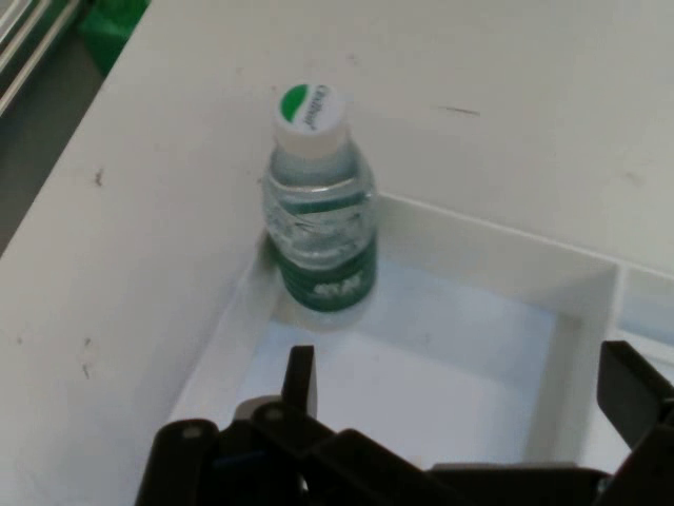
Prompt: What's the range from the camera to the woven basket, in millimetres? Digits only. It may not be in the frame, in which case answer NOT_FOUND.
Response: NOT_FOUND

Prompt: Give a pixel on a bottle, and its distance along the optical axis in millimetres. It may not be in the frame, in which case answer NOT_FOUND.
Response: (316,211), 303 mm

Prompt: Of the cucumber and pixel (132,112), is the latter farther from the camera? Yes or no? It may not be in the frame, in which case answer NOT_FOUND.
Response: NOT_FOUND

